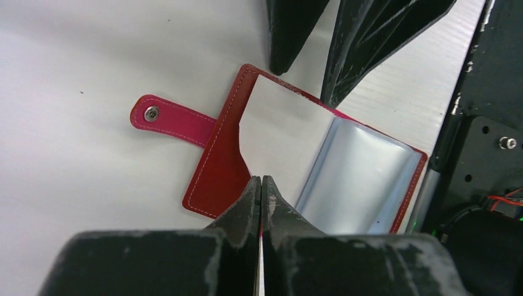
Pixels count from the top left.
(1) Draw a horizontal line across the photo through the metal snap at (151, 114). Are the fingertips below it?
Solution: Yes.
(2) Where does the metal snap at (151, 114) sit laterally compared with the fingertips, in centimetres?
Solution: Best guess: 7.2 cm left.
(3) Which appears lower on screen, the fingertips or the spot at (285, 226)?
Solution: In the picture, the spot at (285, 226) appears lower than the fingertips.
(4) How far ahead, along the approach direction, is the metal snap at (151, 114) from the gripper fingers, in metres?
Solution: The metal snap at (151, 114) is 0.047 m ahead.
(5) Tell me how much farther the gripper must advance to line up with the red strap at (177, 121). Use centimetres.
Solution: 4.6 cm forward.
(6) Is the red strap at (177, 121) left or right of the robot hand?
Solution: Hmm, left.
